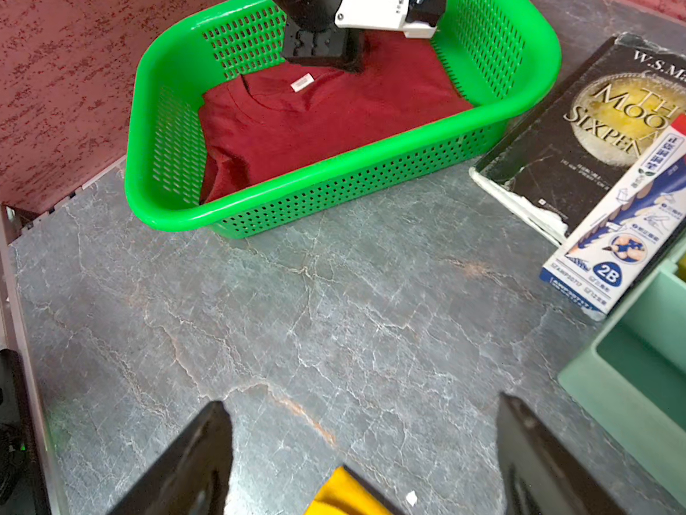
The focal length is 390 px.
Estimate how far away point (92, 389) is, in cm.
35.1
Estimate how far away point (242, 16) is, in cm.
44.9
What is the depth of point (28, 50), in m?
0.44
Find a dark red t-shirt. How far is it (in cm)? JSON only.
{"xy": [272, 130], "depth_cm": 43.0}
